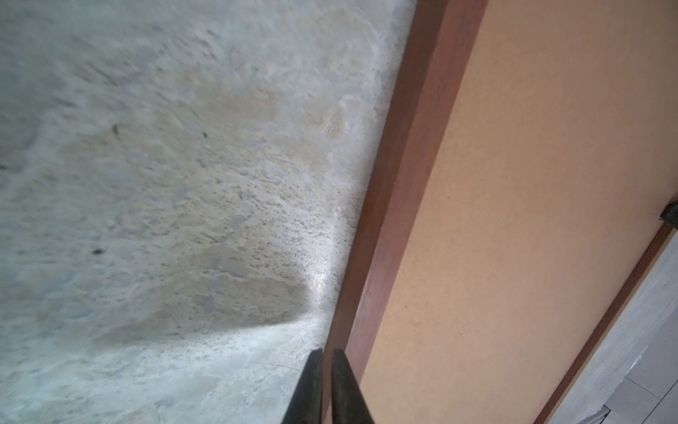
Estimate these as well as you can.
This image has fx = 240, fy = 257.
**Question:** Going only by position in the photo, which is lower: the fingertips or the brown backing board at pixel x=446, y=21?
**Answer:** the fingertips

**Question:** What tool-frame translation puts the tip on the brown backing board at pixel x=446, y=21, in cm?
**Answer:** 3.7 cm right, 10.7 cm up, 2.9 cm forward

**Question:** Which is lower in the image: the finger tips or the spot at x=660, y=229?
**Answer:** the finger tips

